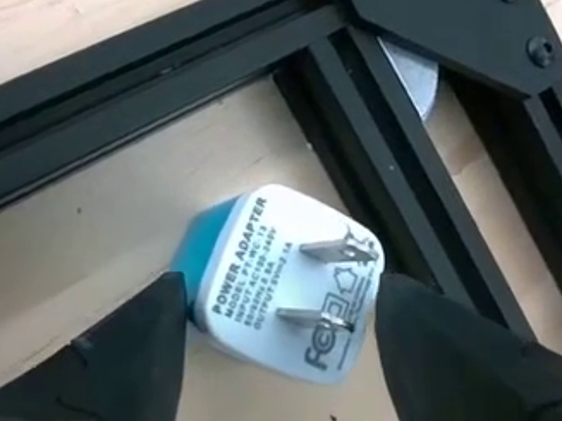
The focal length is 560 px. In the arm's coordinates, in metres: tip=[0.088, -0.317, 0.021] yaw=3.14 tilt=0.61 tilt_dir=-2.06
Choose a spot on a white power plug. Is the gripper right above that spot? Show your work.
White power plug: pixel (282, 282)
Where the gripper would land: (294, 301)
Error right in the image ~ -0.006 m
Error up in the image ~ 0.003 m
Image right, in the arm's axes = (cos(yaw), sin(yaw)) = (cos(3.14), sin(3.14)) = (-1.000, 0.002)
Image up, in the arm's axes = (-sin(yaw), cos(yaw)) = (-0.002, -1.000)
Move = error right * image right + error up * image up = -0.006 * (-1.000, 0.002) + 0.003 * (-0.002, -1.000) = (0.006, -0.003) m
Target = tip + move = (0.088, -0.317) + (0.006, -0.003) = (0.094, -0.320) m
Length of the move = sqrt(0.006**2 + (-0.003)**2) = 0.007 m
Lined up (within 0.02 m)? 0.007 < 0.02, so yes
